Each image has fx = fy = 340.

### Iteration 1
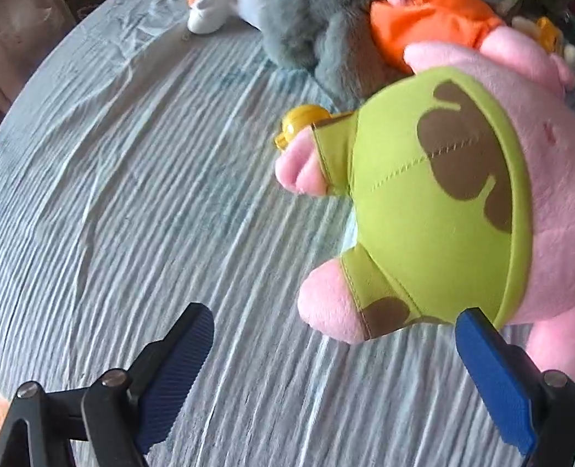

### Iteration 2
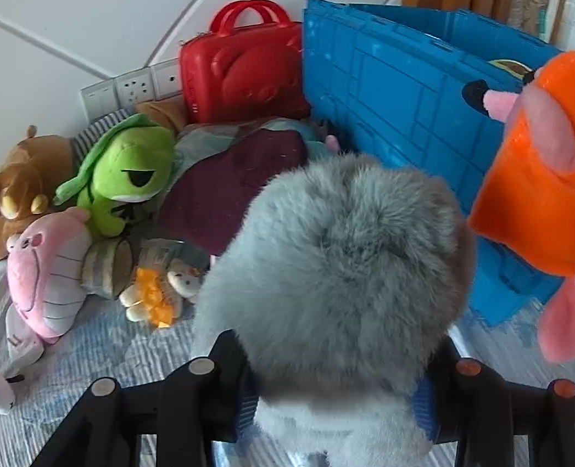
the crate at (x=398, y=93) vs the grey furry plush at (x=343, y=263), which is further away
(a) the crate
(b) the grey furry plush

(a) the crate

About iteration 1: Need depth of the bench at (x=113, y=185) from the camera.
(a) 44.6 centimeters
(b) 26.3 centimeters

(b) 26.3 centimeters

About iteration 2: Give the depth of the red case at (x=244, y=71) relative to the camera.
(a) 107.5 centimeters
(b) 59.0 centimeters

(b) 59.0 centimeters

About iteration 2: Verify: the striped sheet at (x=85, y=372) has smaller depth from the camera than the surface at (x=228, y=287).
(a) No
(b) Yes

(a) No

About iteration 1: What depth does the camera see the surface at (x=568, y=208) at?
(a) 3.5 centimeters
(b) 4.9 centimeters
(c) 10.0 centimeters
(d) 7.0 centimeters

(c) 10.0 centimeters

